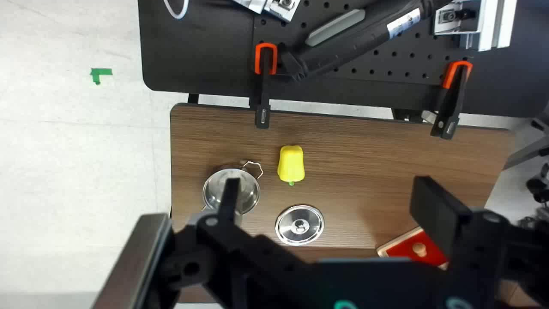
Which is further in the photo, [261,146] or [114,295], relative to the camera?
[261,146]

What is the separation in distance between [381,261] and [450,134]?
50.0 centimetres

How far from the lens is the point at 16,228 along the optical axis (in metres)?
1.463

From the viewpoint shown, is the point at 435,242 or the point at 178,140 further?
the point at 178,140

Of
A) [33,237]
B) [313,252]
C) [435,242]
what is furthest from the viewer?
[33,237]

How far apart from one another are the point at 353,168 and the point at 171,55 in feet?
1.248

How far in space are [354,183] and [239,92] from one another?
292mm

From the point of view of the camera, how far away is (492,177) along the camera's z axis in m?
0.653

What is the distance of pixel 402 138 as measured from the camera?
59.6 centimetres

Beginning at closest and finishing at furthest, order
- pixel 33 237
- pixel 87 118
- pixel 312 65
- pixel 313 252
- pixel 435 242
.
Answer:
pixel 435 242
pixel 312 65
pixel 313 252
pixel 87 118
pixel 33 237

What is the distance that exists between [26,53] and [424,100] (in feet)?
4.414

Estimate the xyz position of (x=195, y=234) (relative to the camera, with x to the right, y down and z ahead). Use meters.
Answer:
(-0.028, 0.028, 0.111)

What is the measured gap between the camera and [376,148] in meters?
0.600

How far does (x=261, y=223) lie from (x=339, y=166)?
7.71 inches

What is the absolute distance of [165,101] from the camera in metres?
1.277

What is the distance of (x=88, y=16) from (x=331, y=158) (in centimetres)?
105.8

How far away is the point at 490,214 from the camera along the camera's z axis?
118mm

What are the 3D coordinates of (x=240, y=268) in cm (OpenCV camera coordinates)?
(-1.0, 3.2, 9.1)

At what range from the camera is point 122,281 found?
0.085 m

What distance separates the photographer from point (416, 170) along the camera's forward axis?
630mm

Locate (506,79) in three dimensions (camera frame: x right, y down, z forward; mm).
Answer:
(391, -130, 534)

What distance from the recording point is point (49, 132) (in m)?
1.283

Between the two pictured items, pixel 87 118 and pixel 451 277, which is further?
pixel 87 118
